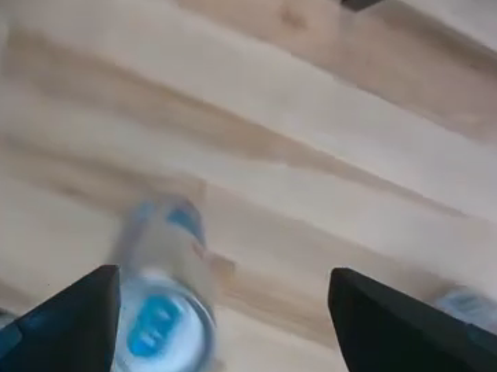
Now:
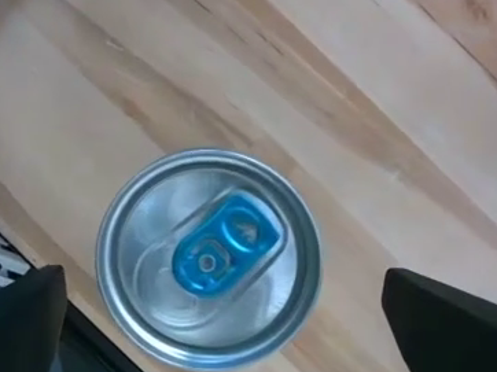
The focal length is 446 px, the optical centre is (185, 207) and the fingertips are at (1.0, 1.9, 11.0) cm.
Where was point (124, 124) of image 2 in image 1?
[67, 203]
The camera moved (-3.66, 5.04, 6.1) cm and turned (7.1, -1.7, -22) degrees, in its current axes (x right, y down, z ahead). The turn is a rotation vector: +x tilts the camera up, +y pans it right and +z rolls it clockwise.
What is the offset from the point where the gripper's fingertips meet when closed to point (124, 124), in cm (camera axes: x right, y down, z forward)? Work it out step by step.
In image 1: (67, 203)
Lens distortion: small
Without the rotation = (67, 203) rotated by (-7.1, 1.7, 22) degrees = (80, 216)
Disparity in y = 216 - 124 = 92 px
Pixels from centre = 216 - 207 = 9 px
Depth = (focal length · move down - pixels from centre · move ahead) / disparity = (446 · 5.04 - 9 · 6.1) / 92 = (2247.84 - 54.9) / 92 = 2192.94 / 92 = 23.8 cm
Right of the camera = (x - centre x) · depth / focal length = (124 - 185) · 23.8 / 446 = -3.3 cm
Down from the camera = (y - centre y) · depth / focal length = (124 - 207) · 23.8 / 446 = -4.4 cm
Offset = (right, down, depth) - fingertips = (-3.3, -4.4, 23.8) - (1.0, 1.9, 11.0) = (-4.3, -6.3, 12.8) cm
Between the fingers? no
